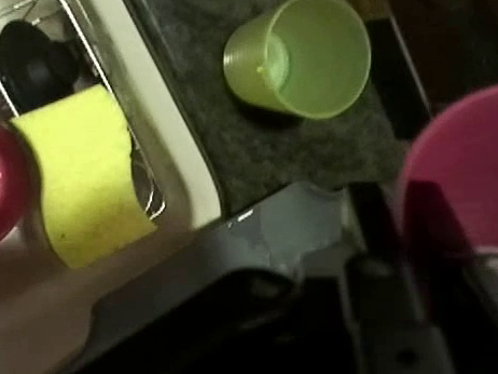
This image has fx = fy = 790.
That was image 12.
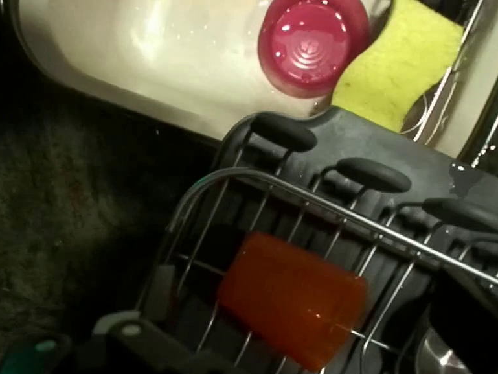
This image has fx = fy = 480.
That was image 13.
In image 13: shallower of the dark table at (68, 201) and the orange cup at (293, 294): The orange cup.
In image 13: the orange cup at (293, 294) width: 9 cm.
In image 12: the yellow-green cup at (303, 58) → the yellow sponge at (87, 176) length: 17 cm.
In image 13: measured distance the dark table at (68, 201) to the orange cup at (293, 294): 22 cm.
